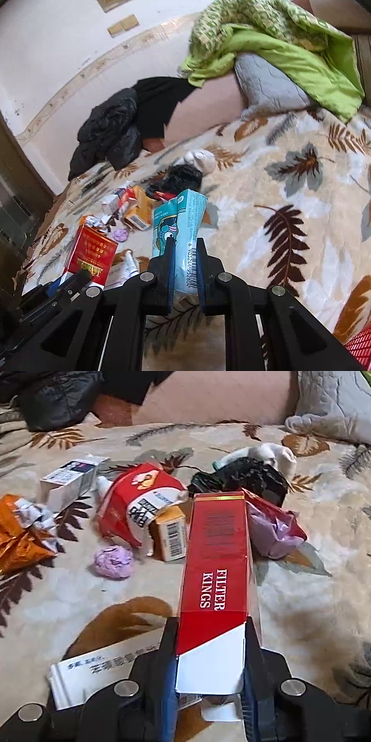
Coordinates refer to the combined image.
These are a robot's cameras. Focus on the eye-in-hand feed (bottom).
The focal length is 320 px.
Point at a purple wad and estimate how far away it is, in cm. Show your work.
Location: (113, 562)
Endpoints: (113, 545), (113, 579)
Apparent size = 579 − 545 = 34 px
Physical size ≈ 2.8 cm
Distance from the camera = focal length × physical size / apparent size = 320 × 2.8 / 34 = 26.4 cm
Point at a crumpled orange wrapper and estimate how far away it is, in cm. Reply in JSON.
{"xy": [12, 539], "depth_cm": 22.6}
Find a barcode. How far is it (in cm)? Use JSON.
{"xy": [171, 536], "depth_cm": 26.8}
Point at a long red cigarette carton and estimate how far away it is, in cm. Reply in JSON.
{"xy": [216, 562], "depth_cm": 11.7}
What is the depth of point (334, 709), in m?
0.068
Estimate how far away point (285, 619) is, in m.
0.237
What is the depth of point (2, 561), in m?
0.224
